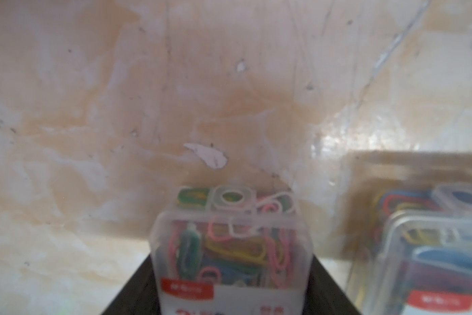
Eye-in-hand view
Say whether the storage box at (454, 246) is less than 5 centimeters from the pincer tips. no
